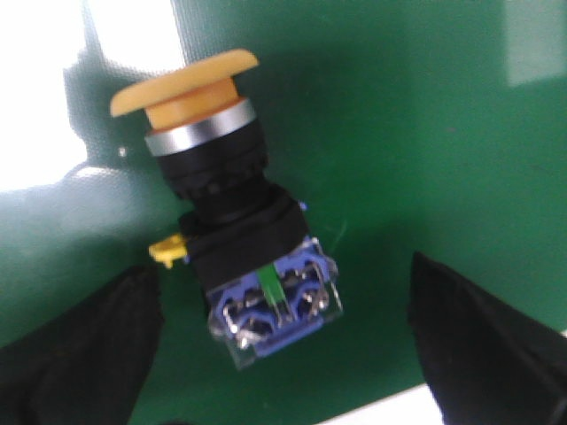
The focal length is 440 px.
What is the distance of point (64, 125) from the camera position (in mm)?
115

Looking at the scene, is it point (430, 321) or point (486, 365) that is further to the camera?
point (430, 321)

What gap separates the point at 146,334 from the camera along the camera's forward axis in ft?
0.34

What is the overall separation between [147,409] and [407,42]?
0.14 m

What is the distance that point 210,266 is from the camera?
0.349 ft

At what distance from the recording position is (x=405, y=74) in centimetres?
13.9

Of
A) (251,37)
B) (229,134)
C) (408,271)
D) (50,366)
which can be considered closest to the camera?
(50,366)

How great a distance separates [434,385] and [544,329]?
0.04 meters

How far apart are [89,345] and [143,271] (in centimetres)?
3.0

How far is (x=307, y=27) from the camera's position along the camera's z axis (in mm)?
129

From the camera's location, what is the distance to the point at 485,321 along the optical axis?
0.08 meters

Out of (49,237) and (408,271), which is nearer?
(49,237)

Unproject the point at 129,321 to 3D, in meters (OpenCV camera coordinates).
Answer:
(-0.033, 0.027, 0.094)

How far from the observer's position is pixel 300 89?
131 millimetres

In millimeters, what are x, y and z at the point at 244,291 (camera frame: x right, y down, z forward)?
(-11, 26, 116)

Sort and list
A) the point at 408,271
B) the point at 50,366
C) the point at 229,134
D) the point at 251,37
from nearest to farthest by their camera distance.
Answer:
the point at 50,366 < the point at 229,134 < the point at 251,37 < the point at 408,271

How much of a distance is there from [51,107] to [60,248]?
38 millimetres

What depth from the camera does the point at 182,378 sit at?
0.14 m

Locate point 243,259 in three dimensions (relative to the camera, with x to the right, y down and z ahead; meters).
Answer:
(-0.010, 0.016, 0.108)

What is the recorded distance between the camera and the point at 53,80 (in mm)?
113
